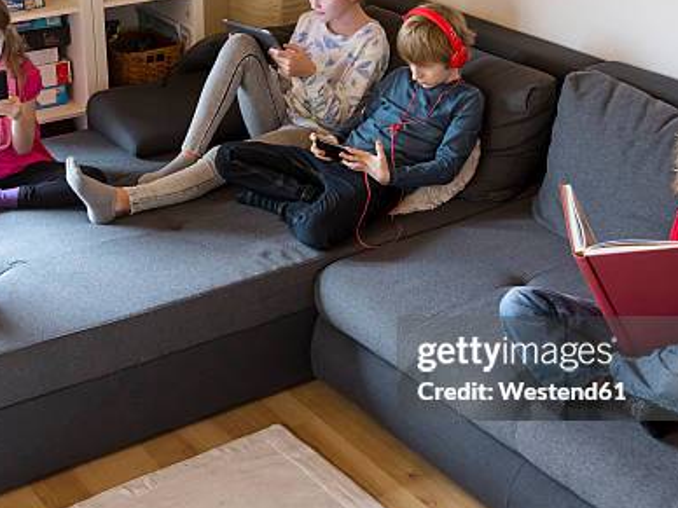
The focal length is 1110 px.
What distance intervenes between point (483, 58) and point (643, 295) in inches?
44.3

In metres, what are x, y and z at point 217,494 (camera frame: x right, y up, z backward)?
(-0.27, -0.54, -2.48)

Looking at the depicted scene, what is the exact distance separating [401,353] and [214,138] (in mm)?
1091

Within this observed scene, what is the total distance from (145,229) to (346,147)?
56cm

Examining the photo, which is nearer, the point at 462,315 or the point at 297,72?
the point at 462,315

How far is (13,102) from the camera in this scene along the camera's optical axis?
2.86 meters

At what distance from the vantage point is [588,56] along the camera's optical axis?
10.1 ft

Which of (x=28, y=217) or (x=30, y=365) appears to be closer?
(x=30, y=365)

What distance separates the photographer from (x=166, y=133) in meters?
3.25

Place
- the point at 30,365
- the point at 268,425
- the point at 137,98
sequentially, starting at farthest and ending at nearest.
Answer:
the point at 137,98, the point at 268,425, the point at 30,365

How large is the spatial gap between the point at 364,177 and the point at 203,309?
57cm

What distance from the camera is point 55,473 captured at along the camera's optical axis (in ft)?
8.29

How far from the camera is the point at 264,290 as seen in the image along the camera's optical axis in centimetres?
263

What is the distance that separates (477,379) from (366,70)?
1132mm

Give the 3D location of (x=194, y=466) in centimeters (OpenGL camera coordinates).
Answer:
(-33, -49, -256)

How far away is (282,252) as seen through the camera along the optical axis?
2.73m

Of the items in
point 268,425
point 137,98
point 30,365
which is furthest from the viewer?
point 137,98

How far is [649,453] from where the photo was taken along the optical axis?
2.11 meters

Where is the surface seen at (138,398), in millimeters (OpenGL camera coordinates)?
(-461, -334, -2553)

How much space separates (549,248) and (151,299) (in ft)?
3.27

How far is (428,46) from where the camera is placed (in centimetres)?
280

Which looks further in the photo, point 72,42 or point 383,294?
point 72,42

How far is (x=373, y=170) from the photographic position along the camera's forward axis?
2805 millimetres
